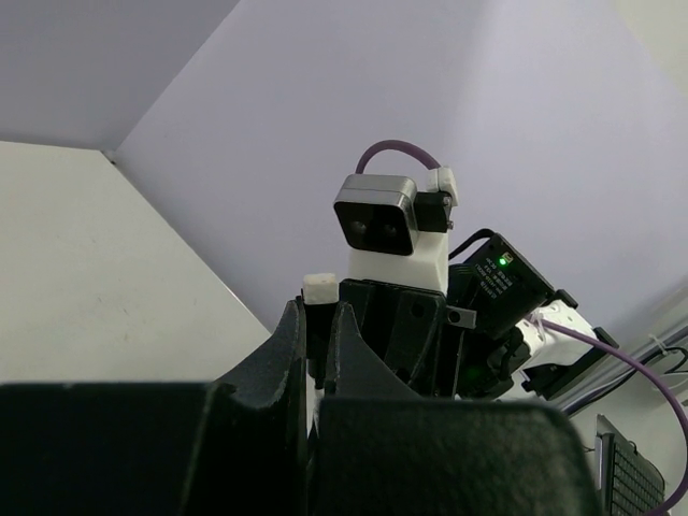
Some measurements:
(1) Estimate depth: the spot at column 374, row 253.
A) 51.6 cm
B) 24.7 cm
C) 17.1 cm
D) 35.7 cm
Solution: B)
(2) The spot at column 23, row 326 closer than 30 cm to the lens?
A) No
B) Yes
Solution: A)
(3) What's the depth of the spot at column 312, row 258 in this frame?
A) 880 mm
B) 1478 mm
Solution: A)
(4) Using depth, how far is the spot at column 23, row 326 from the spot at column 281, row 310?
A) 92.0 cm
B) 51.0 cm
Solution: B)
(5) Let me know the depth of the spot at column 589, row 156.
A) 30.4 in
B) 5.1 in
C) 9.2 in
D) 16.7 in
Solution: A)
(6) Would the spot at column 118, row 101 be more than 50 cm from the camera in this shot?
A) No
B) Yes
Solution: B)
